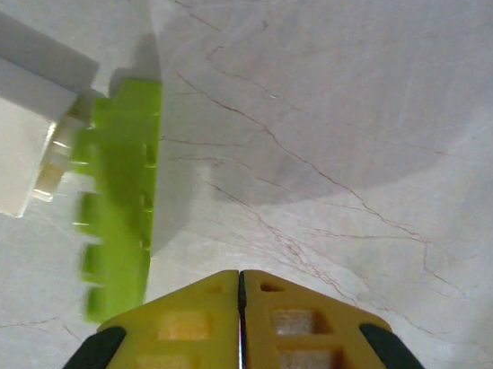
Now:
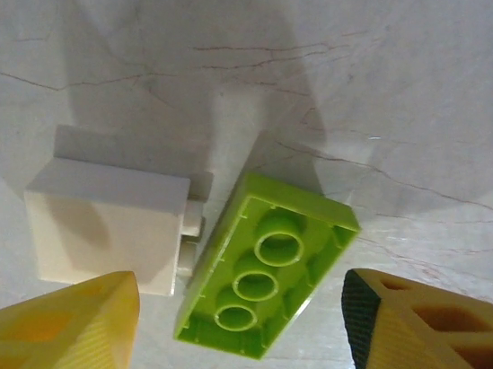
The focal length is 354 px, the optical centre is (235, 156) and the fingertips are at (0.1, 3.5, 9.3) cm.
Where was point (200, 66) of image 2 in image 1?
out of view
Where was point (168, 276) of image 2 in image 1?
[19, 193]
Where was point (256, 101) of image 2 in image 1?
[165, 19]
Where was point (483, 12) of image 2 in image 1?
[391, 0]
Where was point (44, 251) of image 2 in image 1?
out of view
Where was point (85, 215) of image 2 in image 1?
out of view
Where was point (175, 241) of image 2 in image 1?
[39, 154]
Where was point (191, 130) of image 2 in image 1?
[86, 30]
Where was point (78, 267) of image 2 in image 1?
out of view
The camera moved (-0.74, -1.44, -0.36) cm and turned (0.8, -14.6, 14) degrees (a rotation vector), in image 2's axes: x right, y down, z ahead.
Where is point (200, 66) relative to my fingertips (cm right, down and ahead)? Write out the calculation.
In image 1: out of view, so can't triangulate
Estimated depth ≈ 8.3 cm
Right of the camera = (x − centre x) × depth / focal length = (200 − 235) × 8.3 / 354 = -0.8 cm
Down from the camera = (y − centre y) × depth / focal length = (66 − 156) × 8.3 / 354 = -2.1 cm
From the fingertips = (right, down, depth) − fingertips = (-0.8, -2.1, 8.3) − (0.1, 3.5, 9.3) = (-0.9, -5.6, -1.0) cm
Would the fingertips close on that exact spot? no
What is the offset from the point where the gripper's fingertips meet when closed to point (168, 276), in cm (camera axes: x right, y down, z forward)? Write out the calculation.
In image 1: (19, 193)
Lens distortion: small
Corrected for the turn = (19, 193) rotated by (-0.8, 14.6, -14) degrees = (141, 229)
Parallax in y = 229 − 276 = -47 px
Pixels from centre = 229 − 156 = 73 px
Depth = (focal length × move down − pixels from centre × move ahead) / parallax = (354 × (-1.44) − 73 × (-0.36)) / (-47) = (-509.76 − (-26.28)) / (-47) = -483.48 / (-47) = 10.3 cm
Right of the camera = (x − centre x) × depth / focal length = (168 − 235) × 10.3 / 354 = -1.9 cm
Down from the camera = (y − centre y) × depth / focal length = (276 − 156) × 10.3 / 354 = 3.5 cm
From the fingertips = (right, down, depth) − fingertips = (-1.9, 3.5, 10.3) − (0.1, 3.5, 9.3) = (-2.0, 0.0, 1.0) cm
Would the fingertips close on that exact spot? maybe
